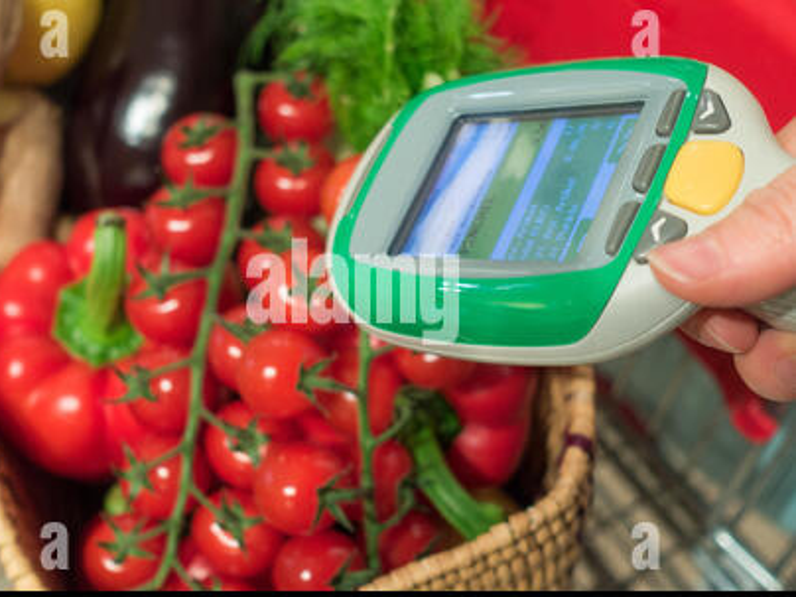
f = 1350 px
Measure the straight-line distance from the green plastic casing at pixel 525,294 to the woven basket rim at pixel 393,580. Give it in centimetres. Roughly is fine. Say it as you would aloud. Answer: nine centimetres
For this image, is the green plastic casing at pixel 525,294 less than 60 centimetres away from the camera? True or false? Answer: true
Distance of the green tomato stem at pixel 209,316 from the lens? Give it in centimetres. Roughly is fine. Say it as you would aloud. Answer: forty centimetres
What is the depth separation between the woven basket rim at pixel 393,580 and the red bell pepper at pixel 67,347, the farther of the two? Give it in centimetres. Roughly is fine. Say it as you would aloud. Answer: nine centimetres
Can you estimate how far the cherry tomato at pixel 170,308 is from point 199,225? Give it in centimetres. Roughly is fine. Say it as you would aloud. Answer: three centimetres
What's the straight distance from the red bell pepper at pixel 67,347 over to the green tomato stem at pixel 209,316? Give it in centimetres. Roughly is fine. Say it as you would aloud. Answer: seven centimetres
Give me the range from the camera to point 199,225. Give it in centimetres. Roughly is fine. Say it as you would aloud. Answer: forty-three centimetres
